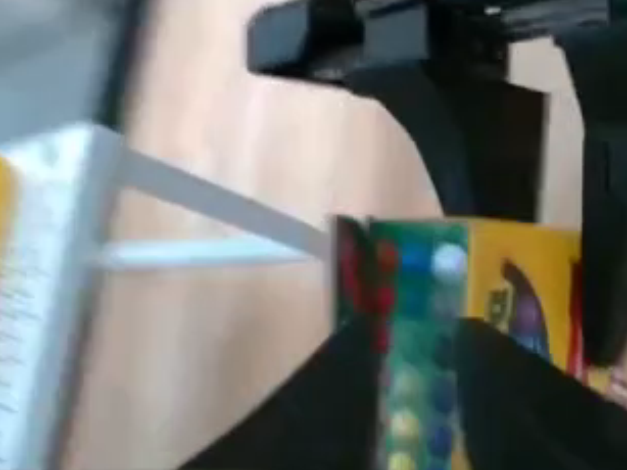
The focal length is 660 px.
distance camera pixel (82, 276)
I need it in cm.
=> 23.6 centimetres
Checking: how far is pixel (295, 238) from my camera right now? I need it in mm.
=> 326 millimetres
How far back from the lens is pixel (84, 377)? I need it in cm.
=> 45.6 centimetres
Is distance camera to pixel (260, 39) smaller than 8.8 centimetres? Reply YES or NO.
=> NO
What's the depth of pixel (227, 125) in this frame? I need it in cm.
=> 42.9 centimetres
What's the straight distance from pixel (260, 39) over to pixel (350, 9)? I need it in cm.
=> 3.1 centimetres
